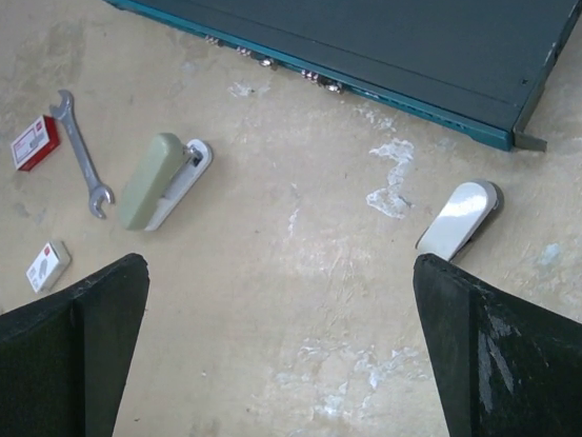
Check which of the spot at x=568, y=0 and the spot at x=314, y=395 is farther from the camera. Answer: spot at x=314, y=395
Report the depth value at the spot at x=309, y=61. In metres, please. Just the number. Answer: 0.337
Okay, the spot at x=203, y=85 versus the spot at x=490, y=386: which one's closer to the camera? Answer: spot at x=490, y=386
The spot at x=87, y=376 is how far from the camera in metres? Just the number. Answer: 0.103
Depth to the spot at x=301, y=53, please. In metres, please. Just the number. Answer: 0.340
